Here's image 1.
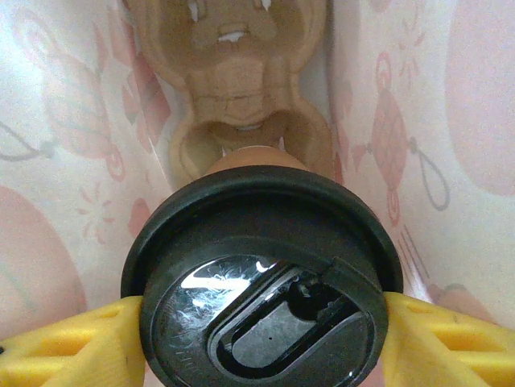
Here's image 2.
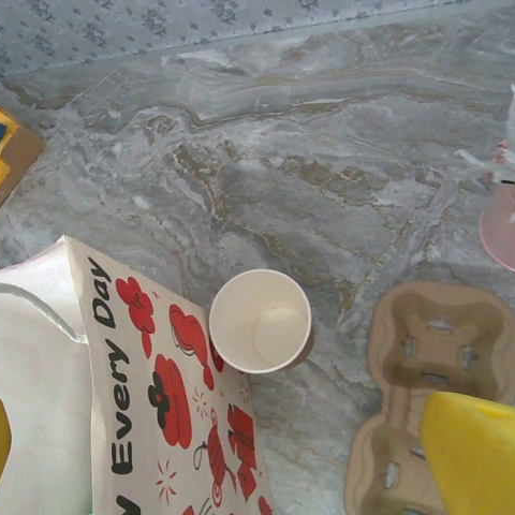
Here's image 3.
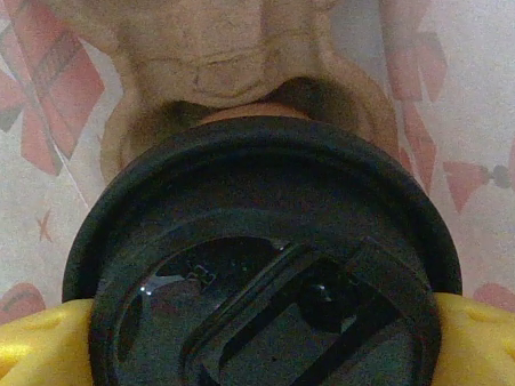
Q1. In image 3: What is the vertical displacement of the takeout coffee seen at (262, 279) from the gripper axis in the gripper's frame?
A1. up 0.8in

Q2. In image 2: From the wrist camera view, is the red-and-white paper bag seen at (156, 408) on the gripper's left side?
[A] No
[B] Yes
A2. B

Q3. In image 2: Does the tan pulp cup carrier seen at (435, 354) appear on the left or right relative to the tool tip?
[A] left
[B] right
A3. B

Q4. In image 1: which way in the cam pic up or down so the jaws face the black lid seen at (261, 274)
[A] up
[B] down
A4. A

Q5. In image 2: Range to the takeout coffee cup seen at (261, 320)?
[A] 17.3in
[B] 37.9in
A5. A

